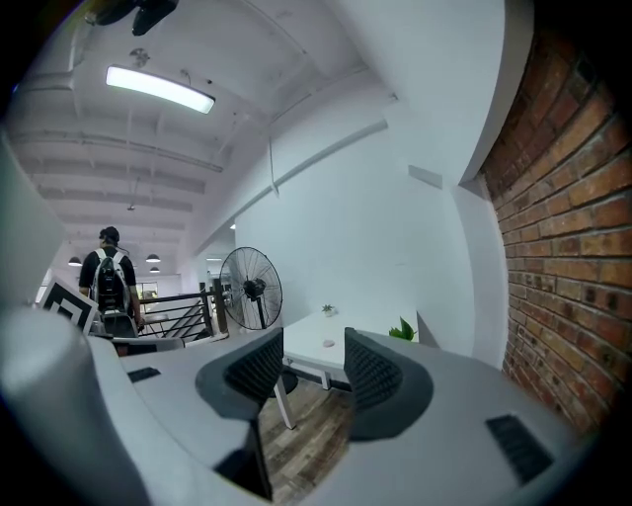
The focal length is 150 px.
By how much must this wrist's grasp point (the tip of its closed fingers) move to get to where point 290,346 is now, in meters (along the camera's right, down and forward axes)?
(-0.118, 0.388, 0.544)

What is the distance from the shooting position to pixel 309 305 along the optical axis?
4.097 feet

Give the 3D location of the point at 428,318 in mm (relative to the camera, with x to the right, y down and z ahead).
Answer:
(679, 389, 746)

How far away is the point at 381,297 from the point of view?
0.92 meters

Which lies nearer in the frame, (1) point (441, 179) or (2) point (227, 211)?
(1) point (441, 179)

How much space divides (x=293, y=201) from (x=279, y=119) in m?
1.22

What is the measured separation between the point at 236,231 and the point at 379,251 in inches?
75.29

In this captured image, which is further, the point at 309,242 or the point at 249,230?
the point at 249,230

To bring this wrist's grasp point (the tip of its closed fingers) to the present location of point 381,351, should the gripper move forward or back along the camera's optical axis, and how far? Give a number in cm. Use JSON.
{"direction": "back", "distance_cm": 3.5}

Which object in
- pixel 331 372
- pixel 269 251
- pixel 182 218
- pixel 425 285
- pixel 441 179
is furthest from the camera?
pixel 182 218

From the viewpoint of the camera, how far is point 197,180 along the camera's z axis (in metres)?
2.65

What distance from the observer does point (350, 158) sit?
1.04m

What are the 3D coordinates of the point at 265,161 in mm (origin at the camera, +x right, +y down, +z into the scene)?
(-618, -1118, 1564)

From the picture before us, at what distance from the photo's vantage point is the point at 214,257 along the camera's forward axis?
9.160 feet

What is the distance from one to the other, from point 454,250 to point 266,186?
1.75 meters

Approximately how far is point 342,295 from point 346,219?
1.832ft

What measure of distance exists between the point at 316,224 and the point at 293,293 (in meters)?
0.65

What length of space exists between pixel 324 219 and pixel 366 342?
1.14 m

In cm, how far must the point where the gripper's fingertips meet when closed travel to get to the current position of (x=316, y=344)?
64.4

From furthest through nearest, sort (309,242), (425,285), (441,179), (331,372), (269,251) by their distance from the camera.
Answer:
1. (269,251)
2. (309,242)
3. (425,285)
4. (441,179)
5. (331,372)

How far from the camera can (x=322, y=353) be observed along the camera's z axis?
1.811ft

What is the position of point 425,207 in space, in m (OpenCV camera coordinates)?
(0.661, -0.293, 0.772)

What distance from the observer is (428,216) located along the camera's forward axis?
2.508 ft

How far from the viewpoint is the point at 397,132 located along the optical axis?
78.9 cm

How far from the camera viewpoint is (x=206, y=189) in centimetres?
278.9

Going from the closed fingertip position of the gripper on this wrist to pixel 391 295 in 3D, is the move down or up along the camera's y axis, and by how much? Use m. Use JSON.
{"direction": "down", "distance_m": 0.205}
